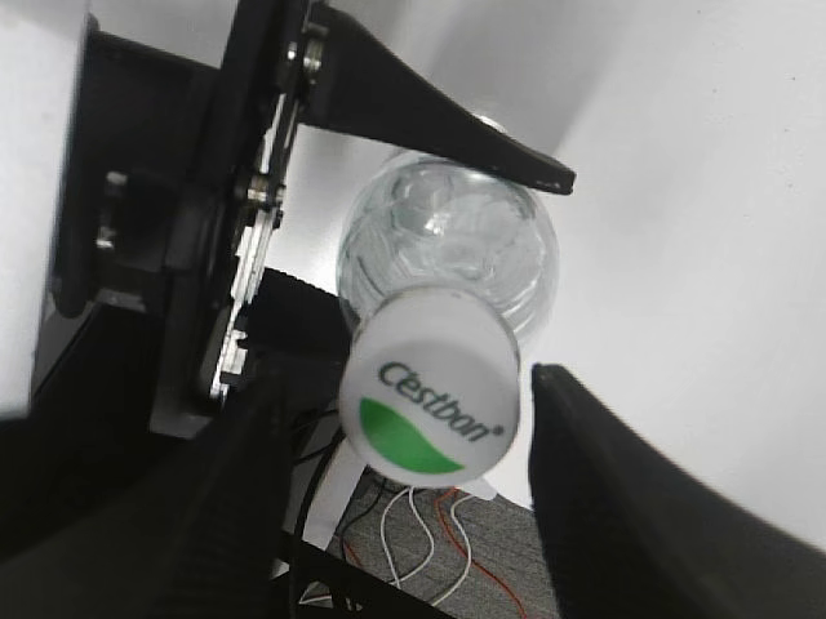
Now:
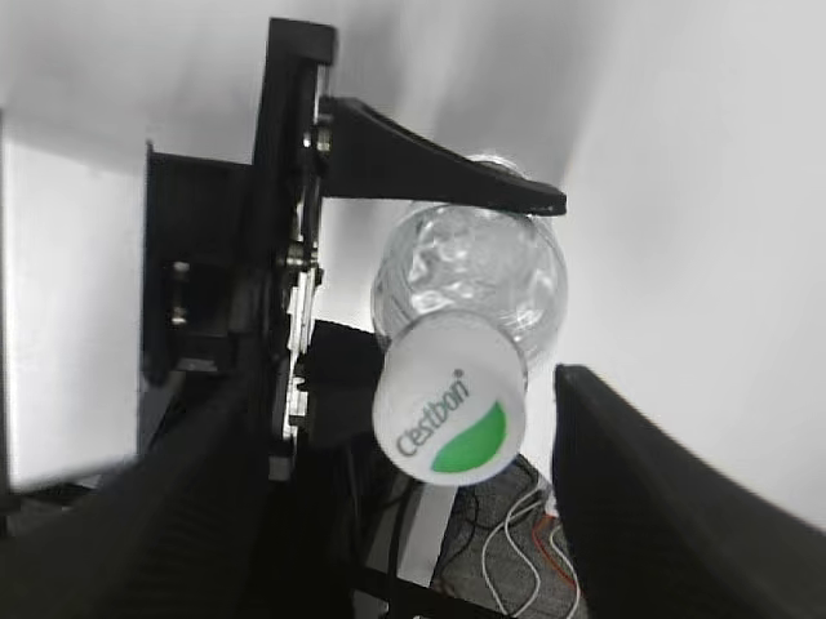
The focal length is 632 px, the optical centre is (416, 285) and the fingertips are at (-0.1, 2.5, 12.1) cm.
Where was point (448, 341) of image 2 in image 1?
[437, 323]
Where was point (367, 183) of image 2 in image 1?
[357, 120]
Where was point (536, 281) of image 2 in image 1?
[528, 262]
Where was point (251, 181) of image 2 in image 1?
[216, 90]
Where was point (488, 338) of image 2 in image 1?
[480, 325]
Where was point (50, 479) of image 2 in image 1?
out of view
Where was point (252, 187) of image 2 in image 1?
[216, 98]
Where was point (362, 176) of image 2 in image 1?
[354, 109]
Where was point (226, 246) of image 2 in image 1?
[175, 164]
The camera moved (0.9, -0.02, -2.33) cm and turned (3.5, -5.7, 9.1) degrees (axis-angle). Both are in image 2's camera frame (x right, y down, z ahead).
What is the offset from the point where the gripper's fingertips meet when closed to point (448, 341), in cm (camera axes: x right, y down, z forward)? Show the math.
Same point in image 1: (437, 323)
Lens distortion: small
Corrected for the turn = (437, 323) rotated by (-3.5, 5.7, -9.1) degrees = (509, 353)
Shift in x = 509 − 448 = 61 px
Pixels from centre = 509 − 416 = 93 px
Depth = (focal length × move right − pixels from centre × move ahead) ÷ shift = (632 × 0.9 − 93 × (-2.33)) ÷ 61 = (568.8 − (-216.69)) ÷ 61 = 785.49 ÷ 61 = 12.9 cm
Right of the camera = (x − centre x) × depth ÷ focal length = (448 − 416) × 12.9 ÷ 632 = 0.7 cm
Down from the camera = (y − centre y) × depth ÷ focal length = (341 − 285) × 12.9 ÷ 632 = 1.1 cm
From the fingertips = (right, down, depth) − fingertips = (0.7, 1.1, 12.9) − (-0.1, 2.5, 12.1) = (0.8, -1.4, 0.8) cm
Between the fingers? maybe
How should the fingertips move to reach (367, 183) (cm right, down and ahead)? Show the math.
Same point in image 1: (357, 120)
Lens distortion: small
Corrected for the turn = (357, 120) rotated by (-3.5, 5.7, -9.1) degrees = (398, 168)
Shift in x = 398 − 367 = 31 px
Pixels from centre = 398 − 416 = -18 px
Depth = (focal length × move right − pixels from centre × move ahead) ÷ shift = (632 × 0.9 − (-18) × (-2.33)) ÷ 31 = (568.8 − 41.94) ÷ 31 = 526.86 ÷ 31 = 17.0 cm
Right of the camera = (x − centre x) × depth ÷ focal length = (367 − 416) × 17.0 ÷ 632 = -1.3 cm
Down from the camera = (y − centre y) × depth ÷ focal length = (183 − 285) × 17.0 ÷ 632 = -2.7 cm
From the fingertips = (right, down, depth) − fingertips = (-1.3, -2.7, 17.0) − (-0.1, 2.5, 12.1) = (-1.2, -5.2, 4.9) cm
Between the fingers? no
